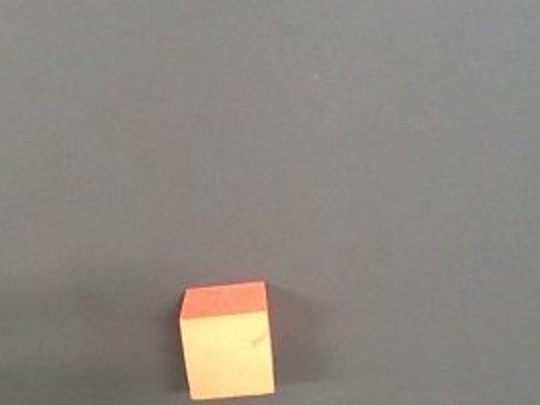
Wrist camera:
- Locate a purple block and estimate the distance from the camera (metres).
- This photo doesn't show any purple block.
